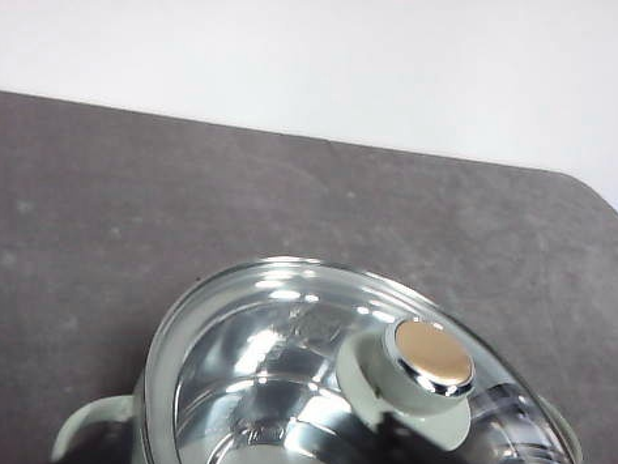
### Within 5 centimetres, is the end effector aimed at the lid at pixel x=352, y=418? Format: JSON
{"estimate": false}

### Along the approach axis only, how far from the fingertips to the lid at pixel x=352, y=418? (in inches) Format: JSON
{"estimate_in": 5.1}

